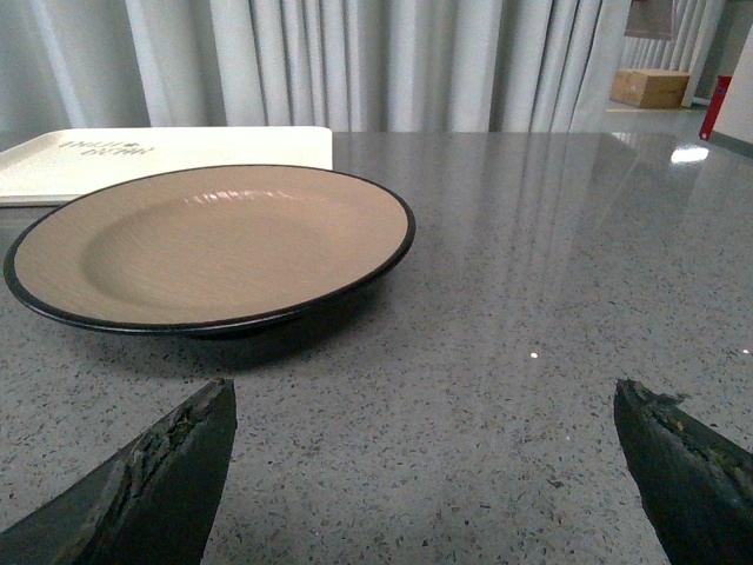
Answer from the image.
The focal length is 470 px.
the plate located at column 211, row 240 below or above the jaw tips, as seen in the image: above
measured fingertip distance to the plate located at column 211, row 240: 257 millimetres
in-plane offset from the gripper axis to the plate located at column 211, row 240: 122 millimetres left, then 63 millimetres down
